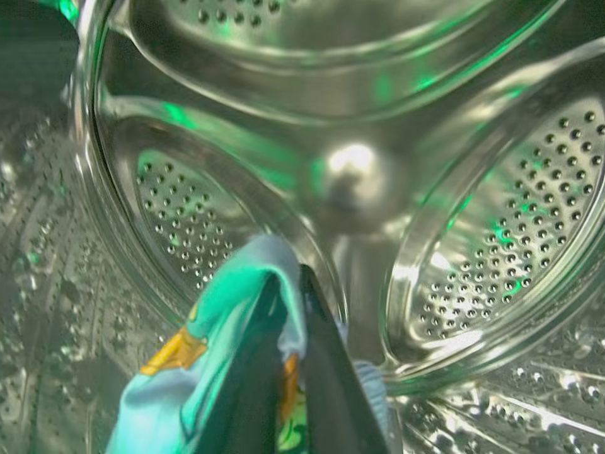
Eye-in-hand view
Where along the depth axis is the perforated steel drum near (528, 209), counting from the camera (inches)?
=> 11.6
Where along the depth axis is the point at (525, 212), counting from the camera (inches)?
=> 11.6
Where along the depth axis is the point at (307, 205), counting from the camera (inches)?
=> 12.4
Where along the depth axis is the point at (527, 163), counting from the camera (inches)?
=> 10.9
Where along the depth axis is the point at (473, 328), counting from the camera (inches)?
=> 13.4
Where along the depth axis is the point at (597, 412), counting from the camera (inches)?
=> 9.7
